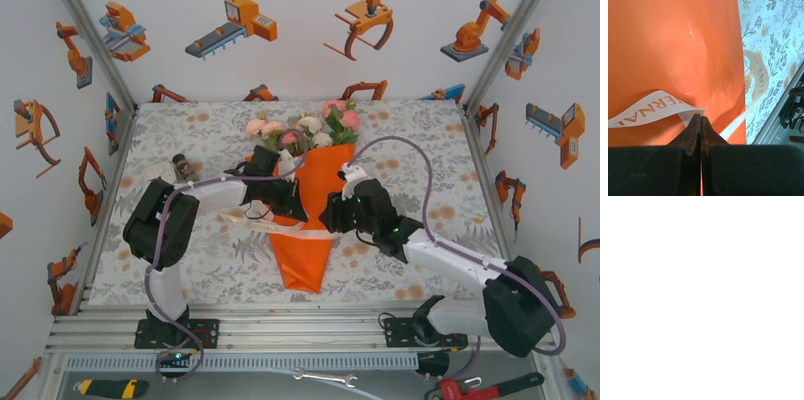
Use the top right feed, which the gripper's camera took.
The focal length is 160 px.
> Need the camera-distance difference: the point at (694, 105) minus the point at (623, 30).
Options: 7cm | 3cm
7cm
> Distance from the ribbon at (648, 109) to the counter at (783, 45)?
Options: 30cm | 44cm | 21cm
30cm
> What's the as-the-crow-flies distance from the point at (707, 15) to the point at (694, 105)?
Options: 1cm | 3cm | 10cm | 5cm
10cm
